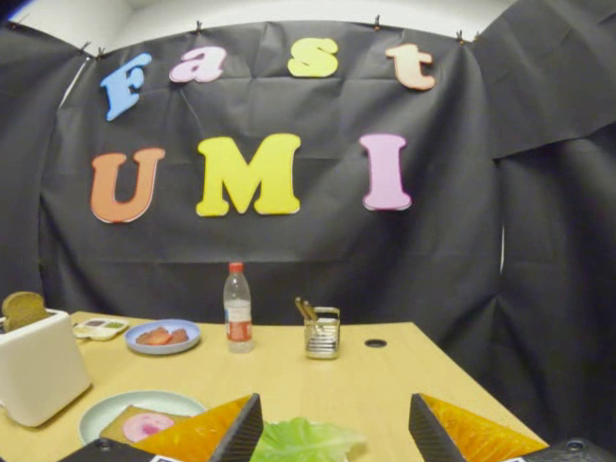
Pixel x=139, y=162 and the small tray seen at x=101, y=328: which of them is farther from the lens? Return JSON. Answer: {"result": "pixel x=139, y=162"}
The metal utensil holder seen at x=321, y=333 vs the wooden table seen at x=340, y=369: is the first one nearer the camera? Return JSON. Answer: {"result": false}
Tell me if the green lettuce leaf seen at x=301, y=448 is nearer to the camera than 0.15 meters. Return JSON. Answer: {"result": false}
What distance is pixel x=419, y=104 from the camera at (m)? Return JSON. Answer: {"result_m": 1.000}
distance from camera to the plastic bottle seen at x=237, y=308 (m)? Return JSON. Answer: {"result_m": 0.652}
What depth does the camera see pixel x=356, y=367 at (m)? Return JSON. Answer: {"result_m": 0.549}
